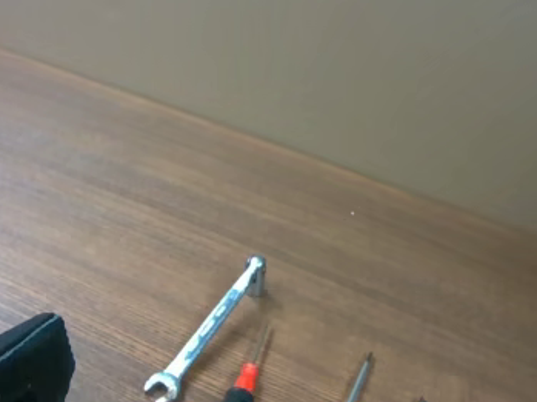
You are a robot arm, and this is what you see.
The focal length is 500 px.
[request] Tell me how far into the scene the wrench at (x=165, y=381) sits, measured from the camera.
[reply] roughly 0.293 m
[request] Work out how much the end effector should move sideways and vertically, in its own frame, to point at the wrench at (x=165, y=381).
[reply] 0.087 m left, then 0.170 m down
